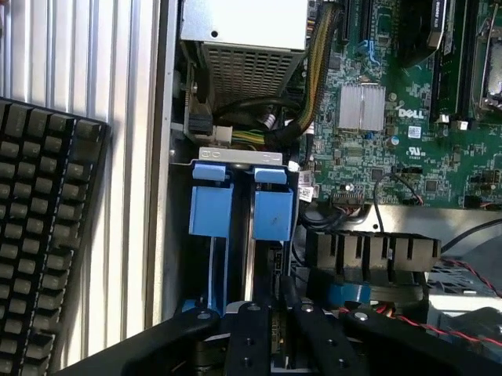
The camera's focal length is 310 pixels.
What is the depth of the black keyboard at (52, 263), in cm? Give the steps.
True span ~ 23.1 cm
Opposite edges: (52, 113), (52, 352)
Apparent span = 352 - 113 = 239 px
Depth = focal length * true span / apparent span = 310 * 23.1 / 239 = 30.0 cm
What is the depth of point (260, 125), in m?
0.307
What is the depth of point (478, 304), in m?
0.238
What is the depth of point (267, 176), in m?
0.162
